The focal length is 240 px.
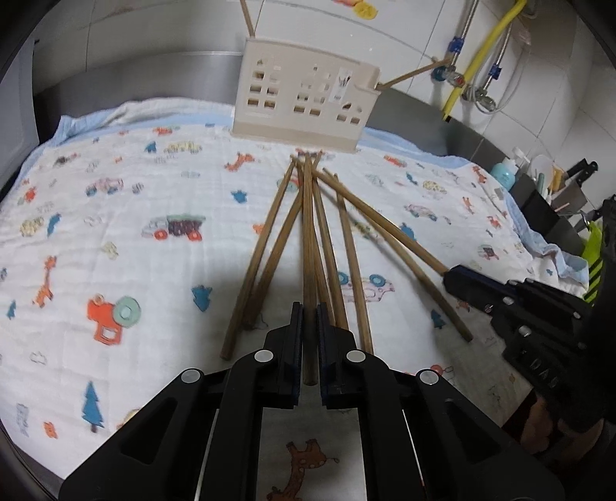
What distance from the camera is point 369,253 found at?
204 mm

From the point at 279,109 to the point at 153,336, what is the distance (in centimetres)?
28.6

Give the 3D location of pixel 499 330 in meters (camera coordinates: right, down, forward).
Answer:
(0.100, 0.043, 0.090)

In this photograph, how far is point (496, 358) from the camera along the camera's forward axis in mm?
159

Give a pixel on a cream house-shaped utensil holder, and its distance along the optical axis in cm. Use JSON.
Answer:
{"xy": [303, 100], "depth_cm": 26.2}

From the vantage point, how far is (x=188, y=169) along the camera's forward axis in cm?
21.7

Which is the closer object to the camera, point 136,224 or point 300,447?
point 300,447

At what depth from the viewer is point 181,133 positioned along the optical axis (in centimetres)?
26.6

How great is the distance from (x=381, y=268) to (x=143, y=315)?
18.4 centimetres

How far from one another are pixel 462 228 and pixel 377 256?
18.5 centimetres

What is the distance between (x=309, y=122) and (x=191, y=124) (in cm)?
17.8

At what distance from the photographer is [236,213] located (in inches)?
7.64

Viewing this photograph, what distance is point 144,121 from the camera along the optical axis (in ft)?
0.883

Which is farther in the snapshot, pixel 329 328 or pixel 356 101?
pixel 356 101

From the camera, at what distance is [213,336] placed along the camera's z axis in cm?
12.5

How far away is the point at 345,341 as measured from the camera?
0.297ft

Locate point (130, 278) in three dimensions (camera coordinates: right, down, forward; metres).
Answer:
(-0.124, 0.020, 0.128)

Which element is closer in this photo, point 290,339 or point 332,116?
point 290,339

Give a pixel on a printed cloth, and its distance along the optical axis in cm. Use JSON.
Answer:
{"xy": [115, 200], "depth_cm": 16.4}
